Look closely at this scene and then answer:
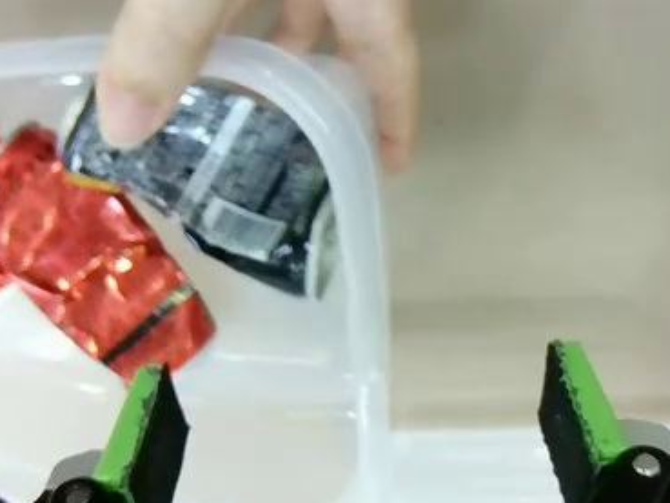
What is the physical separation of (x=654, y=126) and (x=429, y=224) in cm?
14.1

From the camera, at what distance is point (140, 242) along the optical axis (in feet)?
0.859

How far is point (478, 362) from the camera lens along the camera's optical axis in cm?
41.1

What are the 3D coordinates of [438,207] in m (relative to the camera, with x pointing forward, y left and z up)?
(0.376, -0.059, 0.025)

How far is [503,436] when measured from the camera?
0.430m

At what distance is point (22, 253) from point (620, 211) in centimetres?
30.7

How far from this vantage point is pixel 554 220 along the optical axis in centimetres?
36.2

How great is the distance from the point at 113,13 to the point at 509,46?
23.7cm

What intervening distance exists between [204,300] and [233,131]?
0.094 m

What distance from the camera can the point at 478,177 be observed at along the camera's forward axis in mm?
363

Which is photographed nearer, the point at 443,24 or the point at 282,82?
the point at 282,82

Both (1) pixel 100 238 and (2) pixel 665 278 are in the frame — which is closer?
(1) pixel 100 238

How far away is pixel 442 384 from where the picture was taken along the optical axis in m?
0.423

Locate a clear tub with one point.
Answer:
(367,256)

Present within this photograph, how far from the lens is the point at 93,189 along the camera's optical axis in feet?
0.828

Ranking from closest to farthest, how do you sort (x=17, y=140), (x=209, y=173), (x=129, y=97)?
(x=129, y=97) → (x=209, y=173) → (x=17, y=140)

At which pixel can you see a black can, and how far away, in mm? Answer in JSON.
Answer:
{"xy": [231, 184], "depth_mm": 218}

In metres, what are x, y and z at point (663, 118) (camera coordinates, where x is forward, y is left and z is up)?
(0.323, -0.179, 0.070)

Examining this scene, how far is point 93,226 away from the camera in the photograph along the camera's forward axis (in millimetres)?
256
